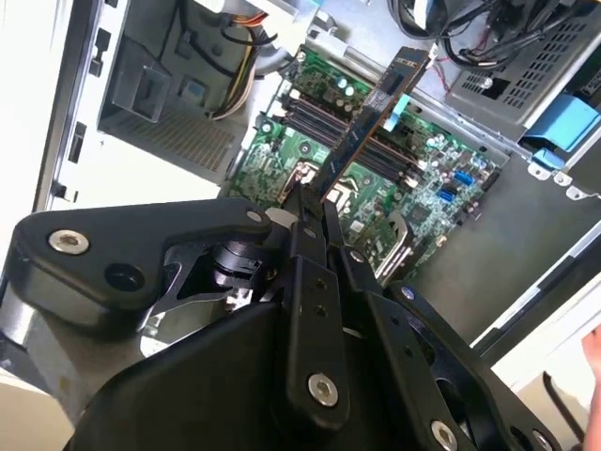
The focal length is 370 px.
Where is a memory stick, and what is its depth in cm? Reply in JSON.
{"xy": [371, 112], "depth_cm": 15.2}
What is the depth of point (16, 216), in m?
0.235
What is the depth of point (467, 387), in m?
0.090
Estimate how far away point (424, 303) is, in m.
0.114
